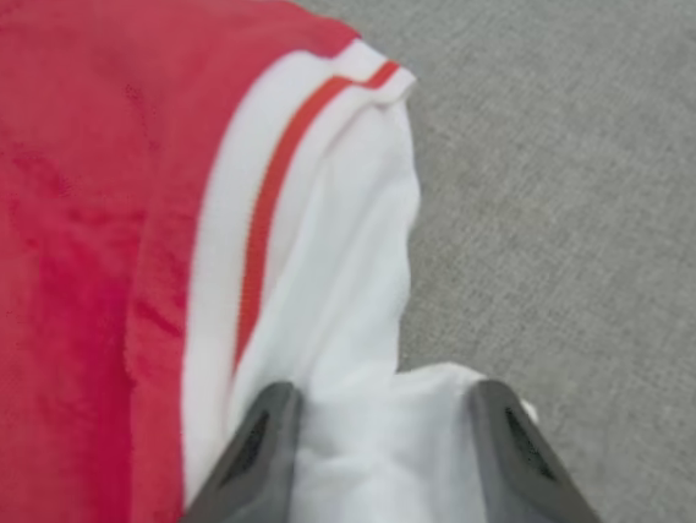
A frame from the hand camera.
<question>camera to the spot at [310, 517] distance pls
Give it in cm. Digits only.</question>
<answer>8</answer>
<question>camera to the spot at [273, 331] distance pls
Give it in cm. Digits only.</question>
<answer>9</answer>
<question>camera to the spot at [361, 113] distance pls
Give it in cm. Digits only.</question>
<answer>11</answer>
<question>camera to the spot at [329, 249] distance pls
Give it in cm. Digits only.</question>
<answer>10</answer>
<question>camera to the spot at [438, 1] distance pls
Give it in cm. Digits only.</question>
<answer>17</answer>
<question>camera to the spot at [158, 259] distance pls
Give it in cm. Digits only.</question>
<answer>9</answer>
